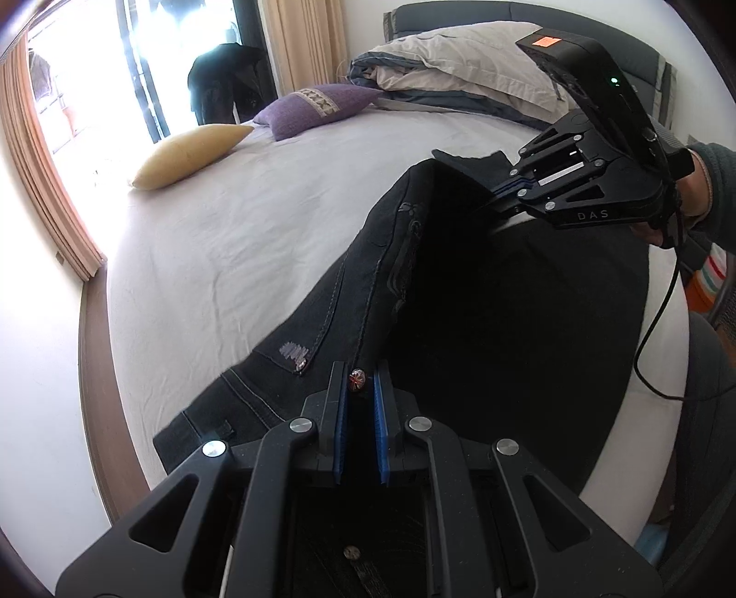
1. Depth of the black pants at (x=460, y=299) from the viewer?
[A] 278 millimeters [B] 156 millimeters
[A] 278 millimeters
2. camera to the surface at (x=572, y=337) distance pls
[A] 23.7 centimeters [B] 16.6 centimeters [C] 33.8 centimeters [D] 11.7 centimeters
[A] 23.7 centimeters
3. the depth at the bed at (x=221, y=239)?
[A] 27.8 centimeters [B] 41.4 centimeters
[B] 41.4 centimeters
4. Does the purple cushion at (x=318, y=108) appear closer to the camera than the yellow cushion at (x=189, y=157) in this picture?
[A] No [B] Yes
[A] No
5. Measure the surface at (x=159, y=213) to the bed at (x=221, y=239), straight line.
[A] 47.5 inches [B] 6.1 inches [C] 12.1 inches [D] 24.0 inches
[C] 12.1 inches
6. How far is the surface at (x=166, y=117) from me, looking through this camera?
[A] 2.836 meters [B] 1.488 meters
[B] 1.488 meters
